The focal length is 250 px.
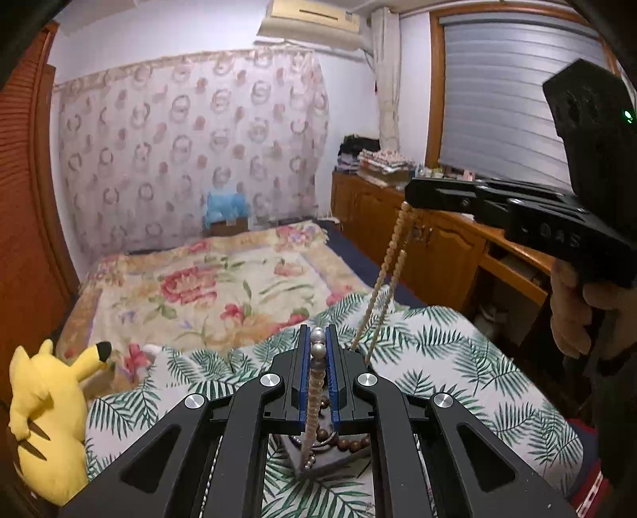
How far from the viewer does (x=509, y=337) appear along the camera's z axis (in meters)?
1.20

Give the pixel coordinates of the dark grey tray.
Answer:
(318, 464)

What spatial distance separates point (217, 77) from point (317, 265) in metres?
1.63

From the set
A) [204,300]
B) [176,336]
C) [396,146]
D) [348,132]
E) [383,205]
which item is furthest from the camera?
[348,132]

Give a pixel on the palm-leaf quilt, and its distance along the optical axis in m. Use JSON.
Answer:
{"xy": [458, 359], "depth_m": 0.345}

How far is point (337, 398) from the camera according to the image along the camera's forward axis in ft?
0.24

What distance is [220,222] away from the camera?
1.73 meters

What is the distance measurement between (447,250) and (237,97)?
72.23 inches

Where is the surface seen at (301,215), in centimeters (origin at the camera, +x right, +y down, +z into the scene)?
(-14.7, -49.8, 216.5)

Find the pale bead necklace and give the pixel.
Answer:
[382, 275]

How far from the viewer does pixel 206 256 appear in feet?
3.78

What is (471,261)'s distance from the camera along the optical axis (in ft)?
3.70

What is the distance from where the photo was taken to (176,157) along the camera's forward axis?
1.48 meters

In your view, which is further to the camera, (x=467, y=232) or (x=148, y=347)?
(x=467, y=232)

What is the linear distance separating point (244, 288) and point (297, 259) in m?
0.32

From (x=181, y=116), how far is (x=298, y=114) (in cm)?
94.3

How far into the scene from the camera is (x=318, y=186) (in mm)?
2164

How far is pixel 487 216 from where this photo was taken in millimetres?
96

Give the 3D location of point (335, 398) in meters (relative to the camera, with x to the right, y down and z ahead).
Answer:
(0.006, 0.043, 0.075)
